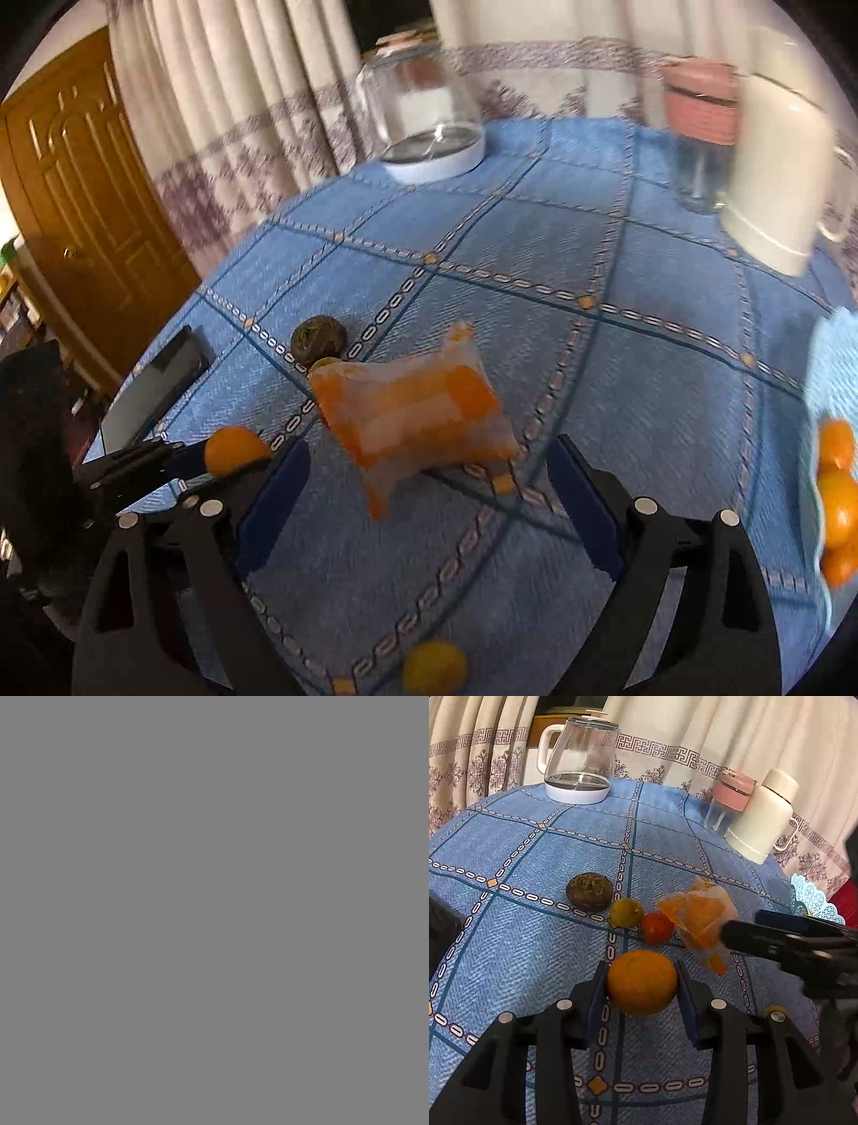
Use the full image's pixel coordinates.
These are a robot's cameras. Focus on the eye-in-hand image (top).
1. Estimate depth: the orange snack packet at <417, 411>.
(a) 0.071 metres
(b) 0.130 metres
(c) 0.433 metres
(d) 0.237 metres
b
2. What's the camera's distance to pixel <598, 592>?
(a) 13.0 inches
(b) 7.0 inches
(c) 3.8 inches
c
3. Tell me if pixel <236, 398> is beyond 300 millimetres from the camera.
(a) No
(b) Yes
a
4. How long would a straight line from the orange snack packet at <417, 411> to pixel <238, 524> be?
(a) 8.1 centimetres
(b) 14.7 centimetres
a
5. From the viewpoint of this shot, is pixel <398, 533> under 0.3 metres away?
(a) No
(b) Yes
b
